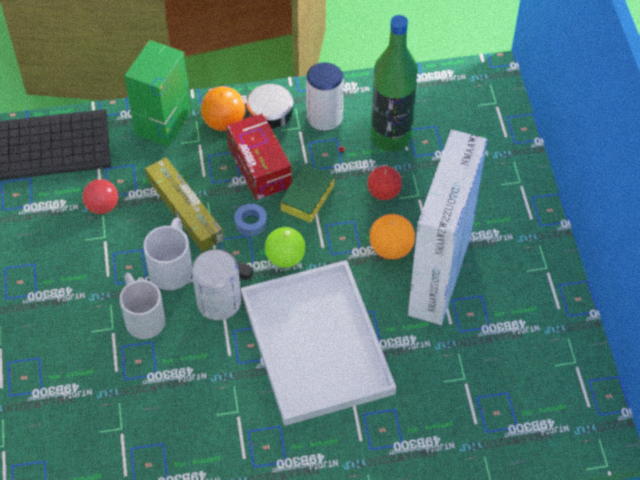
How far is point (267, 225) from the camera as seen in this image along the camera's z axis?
2325mm

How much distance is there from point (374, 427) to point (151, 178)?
0.610 metres

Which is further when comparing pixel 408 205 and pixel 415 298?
pixel 408 205

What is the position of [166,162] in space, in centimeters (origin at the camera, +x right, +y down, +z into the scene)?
(-27.3, -13.8, 236.0)

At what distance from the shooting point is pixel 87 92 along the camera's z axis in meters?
3.450

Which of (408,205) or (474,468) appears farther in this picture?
(408,205)

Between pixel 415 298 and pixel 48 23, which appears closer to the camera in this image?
pixel 415 298

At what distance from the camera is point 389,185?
7.592 ft

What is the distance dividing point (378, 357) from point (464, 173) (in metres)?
0.343

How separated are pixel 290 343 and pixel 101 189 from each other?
0.431m

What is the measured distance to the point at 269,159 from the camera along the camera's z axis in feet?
7.623

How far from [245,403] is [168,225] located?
0.376 m

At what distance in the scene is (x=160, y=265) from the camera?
218.9cm

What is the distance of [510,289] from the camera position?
2252mm

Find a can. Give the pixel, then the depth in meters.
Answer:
(271,104), 2.433 meters

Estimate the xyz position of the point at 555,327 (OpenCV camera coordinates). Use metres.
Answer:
(0.392, 0.146, 2.210)

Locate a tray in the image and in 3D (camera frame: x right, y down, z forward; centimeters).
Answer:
(317,342), at (-0.4, 16.9, 219.1)

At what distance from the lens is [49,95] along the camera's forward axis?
347.6cm

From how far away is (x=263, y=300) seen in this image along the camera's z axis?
2.236m
